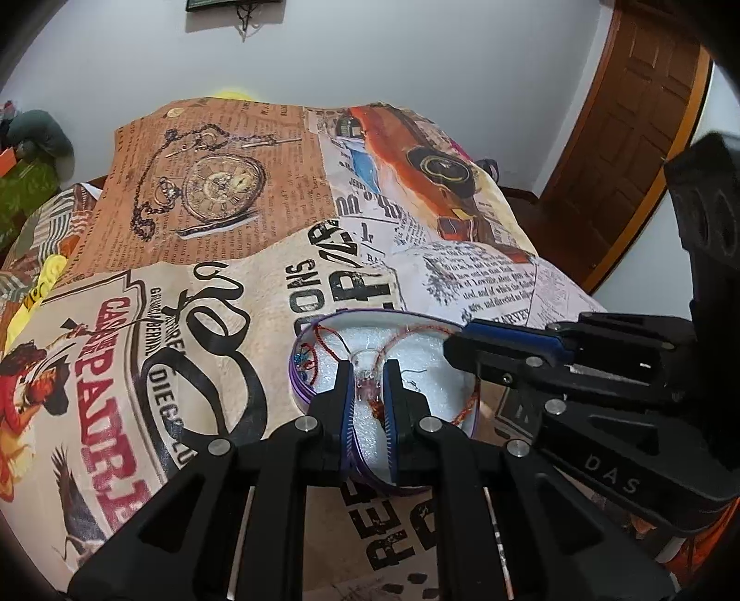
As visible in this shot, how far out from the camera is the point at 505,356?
0.342 feet

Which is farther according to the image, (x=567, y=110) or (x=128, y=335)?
(x=567, y=110)

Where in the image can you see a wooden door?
(625, 139)

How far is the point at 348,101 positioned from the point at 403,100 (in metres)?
0.272

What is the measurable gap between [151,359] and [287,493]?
0.474 feet

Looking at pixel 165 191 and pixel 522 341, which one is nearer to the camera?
pixel 522 341

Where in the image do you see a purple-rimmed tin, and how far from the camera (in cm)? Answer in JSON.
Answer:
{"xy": [301, 365], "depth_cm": 13.3}

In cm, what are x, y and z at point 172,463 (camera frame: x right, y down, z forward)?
(-11.2, 9.3, 11.1)

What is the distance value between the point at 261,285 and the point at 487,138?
171.4 centimetres

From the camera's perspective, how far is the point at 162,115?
0.320 m

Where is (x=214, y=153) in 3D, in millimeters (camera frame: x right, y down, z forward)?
(-245, -227, 355)

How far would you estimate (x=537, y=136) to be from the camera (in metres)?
1.440

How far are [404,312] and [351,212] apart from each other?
21.7 centimetres

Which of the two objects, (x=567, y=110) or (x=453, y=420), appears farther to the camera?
(x=567, y=110)

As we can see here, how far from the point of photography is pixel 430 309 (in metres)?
0.200

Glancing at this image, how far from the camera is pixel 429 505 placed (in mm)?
117

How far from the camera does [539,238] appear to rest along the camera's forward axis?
1546 millimetres

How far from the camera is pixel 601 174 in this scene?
1210mm

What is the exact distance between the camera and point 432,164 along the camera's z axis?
20.91 inches
